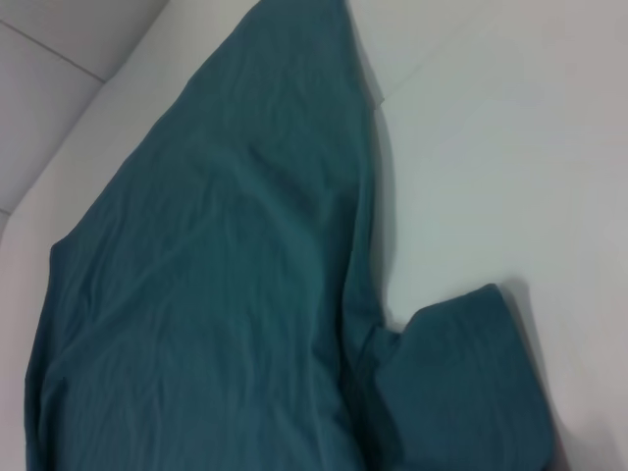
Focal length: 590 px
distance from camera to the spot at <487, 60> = 31.6 cm
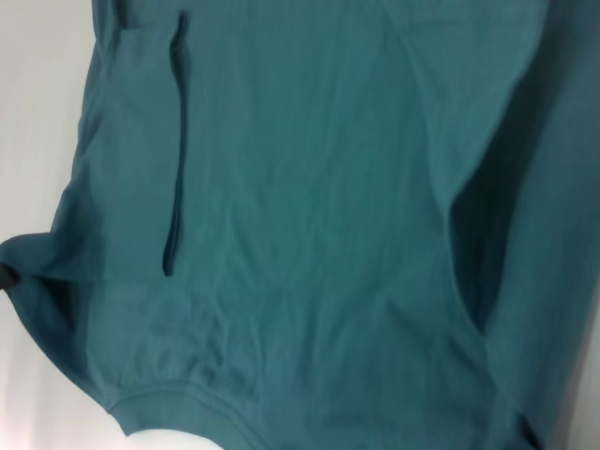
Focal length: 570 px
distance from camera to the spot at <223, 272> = 32.1 cm
